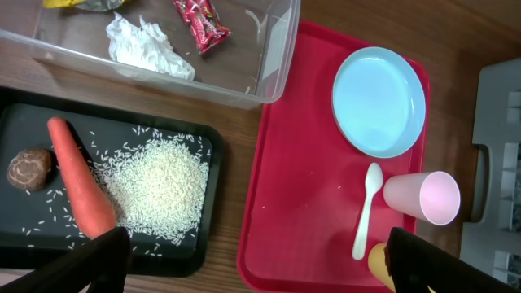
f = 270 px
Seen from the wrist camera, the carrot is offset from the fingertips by 0.187m to the left.
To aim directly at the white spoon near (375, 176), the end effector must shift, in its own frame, down.
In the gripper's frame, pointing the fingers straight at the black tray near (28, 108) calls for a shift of 0.278m to the left and 0.023m down.
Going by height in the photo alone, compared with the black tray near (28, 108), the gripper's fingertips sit lower.
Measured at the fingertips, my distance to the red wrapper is 0.342m.
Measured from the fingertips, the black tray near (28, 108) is 0.361m away.
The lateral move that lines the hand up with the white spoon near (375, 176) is 0.190m to the right.
